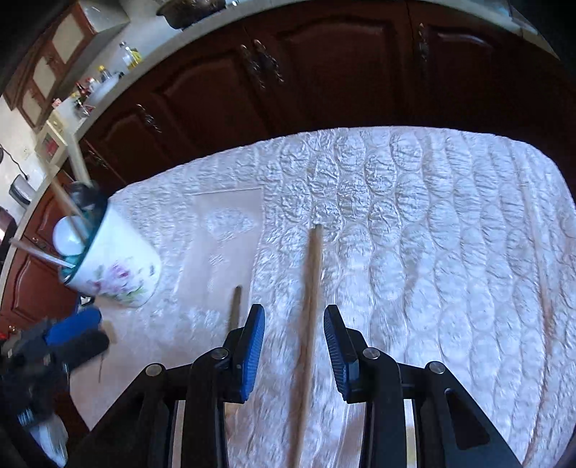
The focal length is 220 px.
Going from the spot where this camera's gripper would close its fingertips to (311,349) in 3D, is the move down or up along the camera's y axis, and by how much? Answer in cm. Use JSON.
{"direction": "down", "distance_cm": 3.6}

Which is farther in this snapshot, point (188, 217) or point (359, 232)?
point (188, 217)

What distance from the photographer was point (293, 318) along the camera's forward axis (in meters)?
0.179

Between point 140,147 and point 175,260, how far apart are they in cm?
71.5

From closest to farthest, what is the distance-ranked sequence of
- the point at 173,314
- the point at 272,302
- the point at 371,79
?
the point at 272,302 < the point at 173,314 < the point at 371,79

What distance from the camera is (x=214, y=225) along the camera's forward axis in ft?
0.813

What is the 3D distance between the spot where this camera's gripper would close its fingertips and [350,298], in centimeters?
6.4

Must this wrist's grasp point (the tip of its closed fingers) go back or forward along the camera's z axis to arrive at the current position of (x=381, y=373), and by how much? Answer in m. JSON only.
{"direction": "back", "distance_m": 0.064}

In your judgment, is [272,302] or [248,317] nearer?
[248,317]

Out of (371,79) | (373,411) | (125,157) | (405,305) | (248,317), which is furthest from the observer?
(125,157)

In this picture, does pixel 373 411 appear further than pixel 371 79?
No

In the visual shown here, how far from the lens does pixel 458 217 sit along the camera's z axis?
0.155 metres

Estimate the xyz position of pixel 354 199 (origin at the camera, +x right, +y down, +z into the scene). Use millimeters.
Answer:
(58, -51, 193)

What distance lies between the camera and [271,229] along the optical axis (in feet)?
0.723

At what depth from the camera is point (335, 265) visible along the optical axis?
7.39 inches

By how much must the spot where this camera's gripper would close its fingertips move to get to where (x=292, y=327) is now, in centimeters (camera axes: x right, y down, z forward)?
(0.1, 2.2, 4.6)

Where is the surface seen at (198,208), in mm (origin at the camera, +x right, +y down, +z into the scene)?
(-114, -59, 258)

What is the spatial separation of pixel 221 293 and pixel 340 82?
22.54 inches

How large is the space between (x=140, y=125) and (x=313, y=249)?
79.0cm

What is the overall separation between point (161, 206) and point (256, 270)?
7.49 inches

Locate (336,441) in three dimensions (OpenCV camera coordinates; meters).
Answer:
(0.034, 0.136, 0.118)

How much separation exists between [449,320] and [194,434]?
6.99 inches

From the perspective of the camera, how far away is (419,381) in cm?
6.2

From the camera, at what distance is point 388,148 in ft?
0.584

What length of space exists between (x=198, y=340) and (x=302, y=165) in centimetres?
20.0

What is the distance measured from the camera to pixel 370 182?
0.187m

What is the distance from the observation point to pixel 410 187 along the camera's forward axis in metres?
0.173
